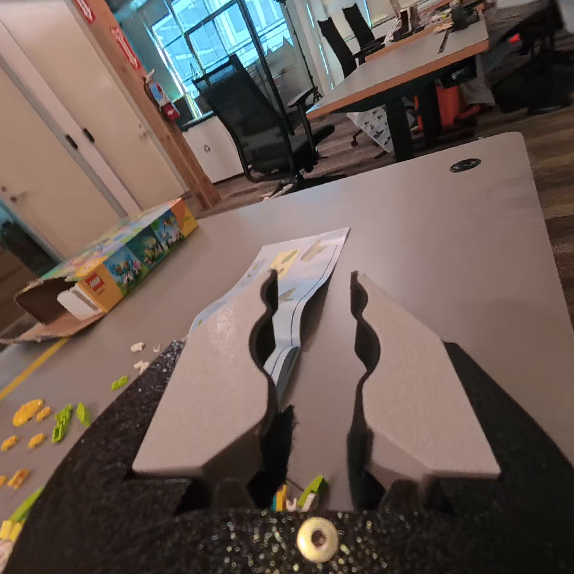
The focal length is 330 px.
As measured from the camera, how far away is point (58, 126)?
3.946 meters

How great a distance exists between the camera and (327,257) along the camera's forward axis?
0.365 meters

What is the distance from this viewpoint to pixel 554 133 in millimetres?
1832

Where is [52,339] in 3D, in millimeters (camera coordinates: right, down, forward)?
(-351, 83, 534)

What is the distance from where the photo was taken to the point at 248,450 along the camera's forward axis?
67 mm

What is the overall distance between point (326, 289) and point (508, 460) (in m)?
0.258

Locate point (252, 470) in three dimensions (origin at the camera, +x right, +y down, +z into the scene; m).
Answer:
(-0.007, 0.040, 0.071)

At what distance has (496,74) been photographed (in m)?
2.674

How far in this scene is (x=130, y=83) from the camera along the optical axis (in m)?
3.281

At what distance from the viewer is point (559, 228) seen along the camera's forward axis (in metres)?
1.215

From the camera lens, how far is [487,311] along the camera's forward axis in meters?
0.210

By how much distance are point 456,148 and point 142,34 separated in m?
6.195

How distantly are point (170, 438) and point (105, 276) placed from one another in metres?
0.518

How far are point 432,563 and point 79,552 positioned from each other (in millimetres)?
53

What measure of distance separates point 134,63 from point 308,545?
4007 millimetres

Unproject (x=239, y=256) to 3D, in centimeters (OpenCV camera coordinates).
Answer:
(-6.3, -3.9, 47.3)

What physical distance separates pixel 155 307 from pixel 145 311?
0.017 meters

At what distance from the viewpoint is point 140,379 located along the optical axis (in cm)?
8.4
